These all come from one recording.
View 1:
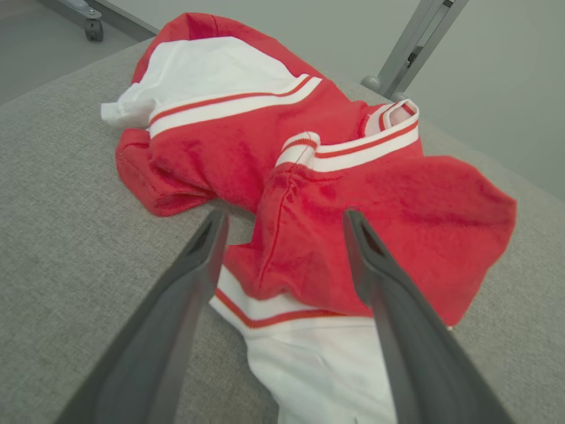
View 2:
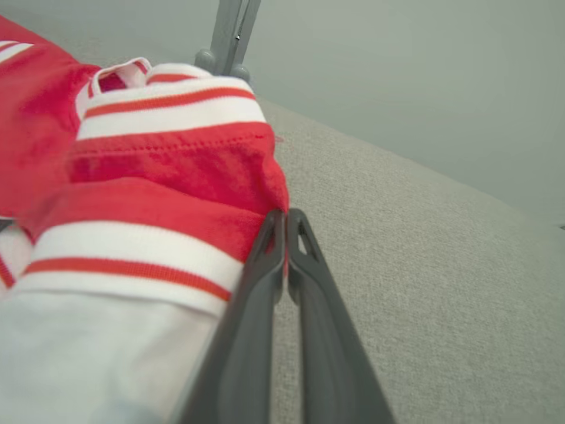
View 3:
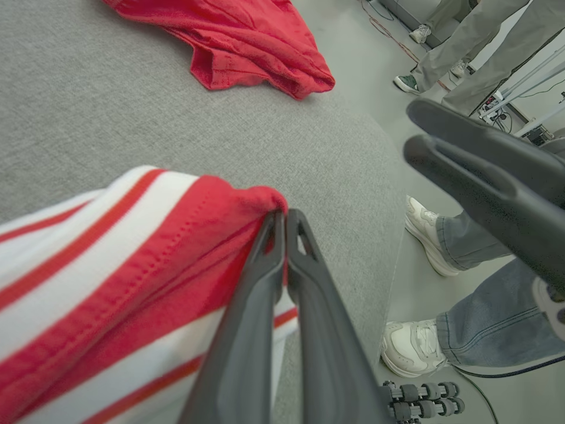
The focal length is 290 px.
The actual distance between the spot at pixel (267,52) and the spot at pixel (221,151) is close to 10.1 cm.
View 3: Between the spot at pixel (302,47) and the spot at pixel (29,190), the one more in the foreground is the spot at pixel (29,190).
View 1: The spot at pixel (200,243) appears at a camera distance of 8.7 cm.
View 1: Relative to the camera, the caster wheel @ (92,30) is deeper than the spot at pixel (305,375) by 61.9 cm.
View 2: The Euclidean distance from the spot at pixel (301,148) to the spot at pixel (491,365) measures 19.3 cm.
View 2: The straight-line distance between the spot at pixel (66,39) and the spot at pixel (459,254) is 36.1 cm.
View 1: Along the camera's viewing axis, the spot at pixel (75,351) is 10.1 cm out.
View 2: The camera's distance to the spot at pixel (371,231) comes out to 20.3 cm.
